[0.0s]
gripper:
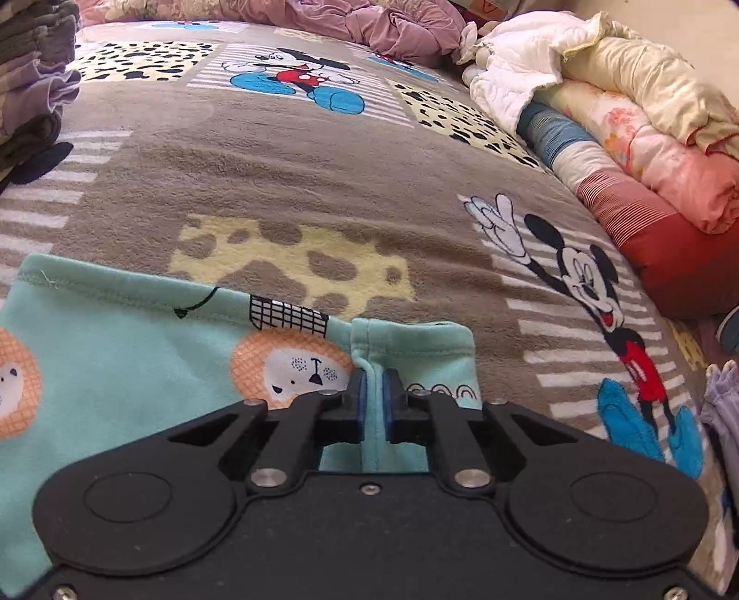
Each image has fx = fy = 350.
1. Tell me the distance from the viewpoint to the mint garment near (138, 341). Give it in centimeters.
12
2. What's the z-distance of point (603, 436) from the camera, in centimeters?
18
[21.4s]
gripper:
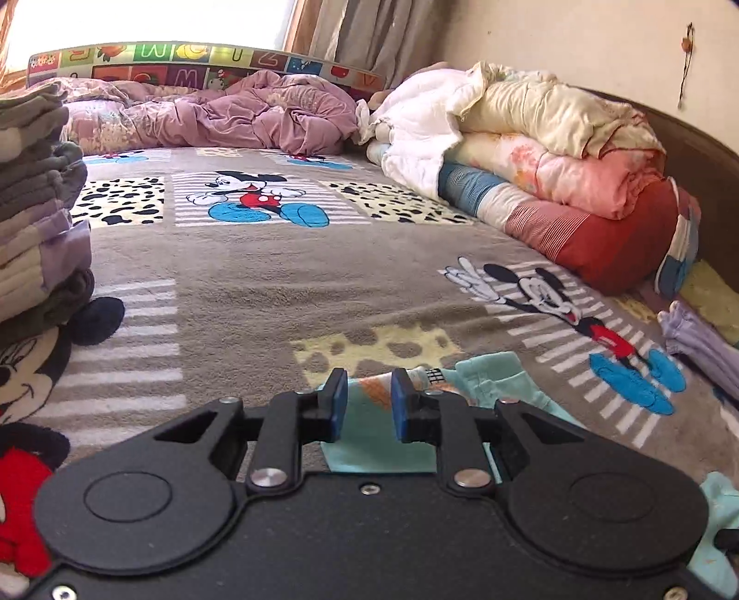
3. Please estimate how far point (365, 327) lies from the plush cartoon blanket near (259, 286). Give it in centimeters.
10
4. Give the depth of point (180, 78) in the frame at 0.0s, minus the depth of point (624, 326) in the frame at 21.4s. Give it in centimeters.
-12
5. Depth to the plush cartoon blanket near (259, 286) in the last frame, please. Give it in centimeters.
30
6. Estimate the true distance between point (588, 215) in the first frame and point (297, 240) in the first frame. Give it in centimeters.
47
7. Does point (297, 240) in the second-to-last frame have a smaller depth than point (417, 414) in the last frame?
no
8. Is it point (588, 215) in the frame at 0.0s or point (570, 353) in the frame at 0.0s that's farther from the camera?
point (588, 215) in the frame at 0.0s
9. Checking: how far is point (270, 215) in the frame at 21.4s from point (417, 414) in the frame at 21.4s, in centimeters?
44
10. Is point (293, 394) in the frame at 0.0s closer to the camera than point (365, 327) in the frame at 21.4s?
yes
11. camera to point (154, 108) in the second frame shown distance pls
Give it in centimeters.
84
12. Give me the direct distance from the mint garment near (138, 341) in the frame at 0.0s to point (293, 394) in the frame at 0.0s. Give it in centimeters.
7
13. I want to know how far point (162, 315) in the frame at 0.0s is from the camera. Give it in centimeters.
13
